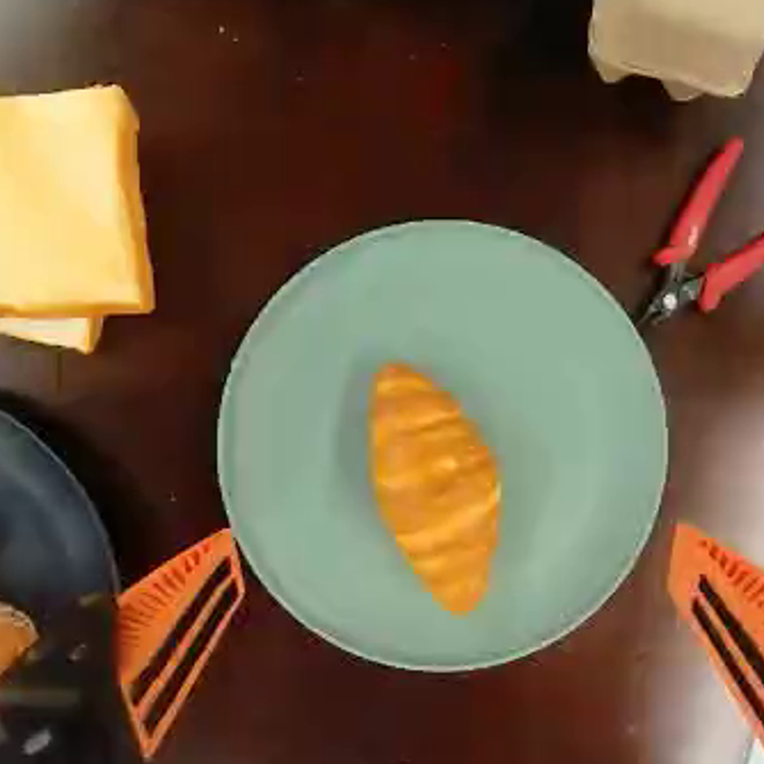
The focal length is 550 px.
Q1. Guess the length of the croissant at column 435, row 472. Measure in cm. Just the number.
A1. 12.4

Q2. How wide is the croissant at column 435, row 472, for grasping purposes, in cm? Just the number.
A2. 6.7

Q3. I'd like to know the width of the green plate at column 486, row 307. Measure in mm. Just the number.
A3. 259

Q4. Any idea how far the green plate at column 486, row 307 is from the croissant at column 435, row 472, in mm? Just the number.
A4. 107

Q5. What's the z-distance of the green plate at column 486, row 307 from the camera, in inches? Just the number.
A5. 12.8

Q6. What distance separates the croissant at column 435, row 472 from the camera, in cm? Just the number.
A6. 28.5

